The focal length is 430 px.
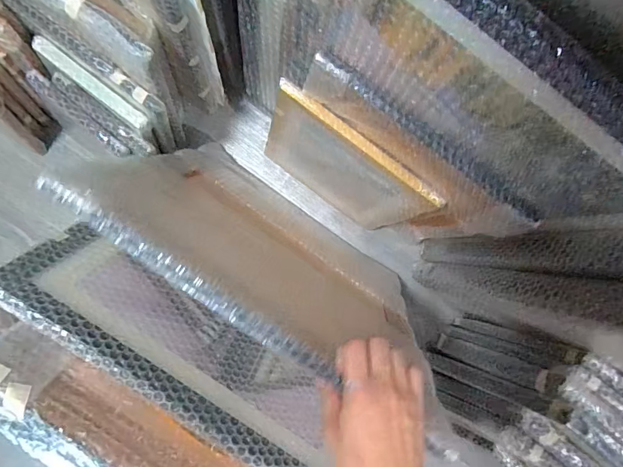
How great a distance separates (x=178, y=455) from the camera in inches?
16.10

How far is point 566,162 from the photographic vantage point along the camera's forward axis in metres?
0.39

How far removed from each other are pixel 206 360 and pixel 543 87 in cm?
42.9

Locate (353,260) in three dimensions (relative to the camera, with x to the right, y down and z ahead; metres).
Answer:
(0.082, 0.052, 0.843)

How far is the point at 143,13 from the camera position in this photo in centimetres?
57.0

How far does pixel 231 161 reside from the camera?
863mm

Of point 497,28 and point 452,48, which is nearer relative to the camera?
point 497,28

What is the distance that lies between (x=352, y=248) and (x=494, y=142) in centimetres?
47.8

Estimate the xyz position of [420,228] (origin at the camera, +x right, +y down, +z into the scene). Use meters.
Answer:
(0.199, -0.009, 0.789)

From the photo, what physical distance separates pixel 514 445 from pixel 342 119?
521 mm

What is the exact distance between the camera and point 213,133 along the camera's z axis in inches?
35.27

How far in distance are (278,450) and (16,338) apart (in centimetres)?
28.4

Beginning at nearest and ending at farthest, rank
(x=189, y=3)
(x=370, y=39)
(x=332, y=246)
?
1. (x=370, y=39)
2. (x=189, y=3)
3. (x=332, y=246)

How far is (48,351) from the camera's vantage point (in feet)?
1.38

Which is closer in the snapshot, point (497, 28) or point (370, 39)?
point (497, 28)

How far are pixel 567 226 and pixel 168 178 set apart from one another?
0.49 metres

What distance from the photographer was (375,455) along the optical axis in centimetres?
34.2

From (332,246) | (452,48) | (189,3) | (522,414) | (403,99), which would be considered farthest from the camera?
(332,246)

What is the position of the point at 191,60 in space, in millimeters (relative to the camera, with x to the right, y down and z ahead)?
(-182, -263, 654)

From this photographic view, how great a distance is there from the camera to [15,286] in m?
0.43

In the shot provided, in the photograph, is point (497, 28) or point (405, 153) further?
point (405, 153)

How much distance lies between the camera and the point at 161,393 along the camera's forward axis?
1.428 feet

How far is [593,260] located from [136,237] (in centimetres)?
44.9
